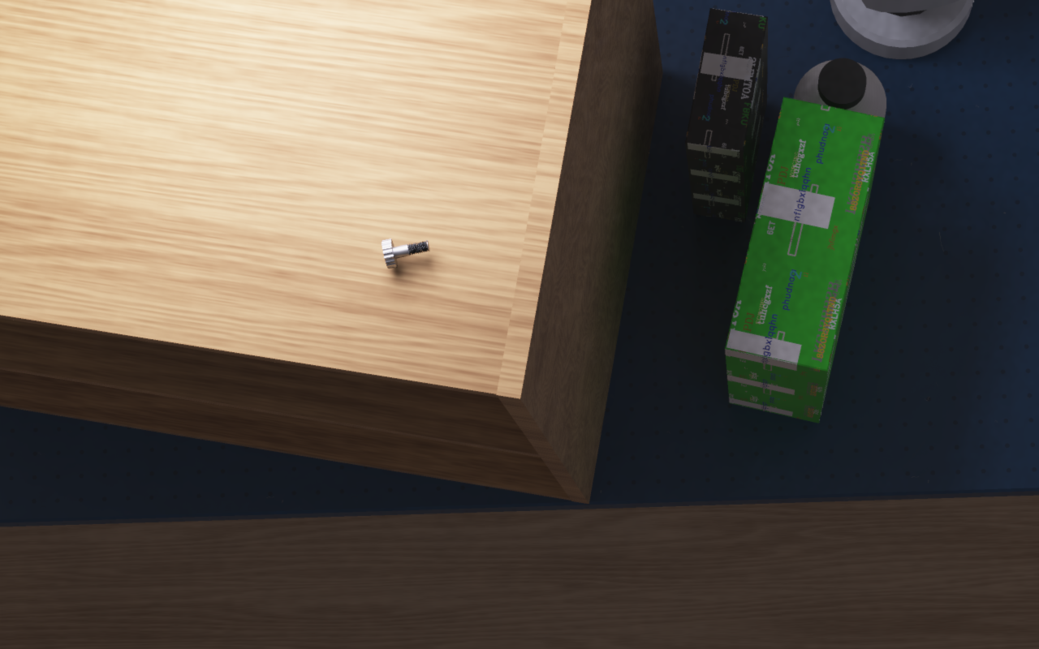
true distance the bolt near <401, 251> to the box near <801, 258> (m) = 0.33
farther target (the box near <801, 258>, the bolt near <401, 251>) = box
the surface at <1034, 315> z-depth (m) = 1.56
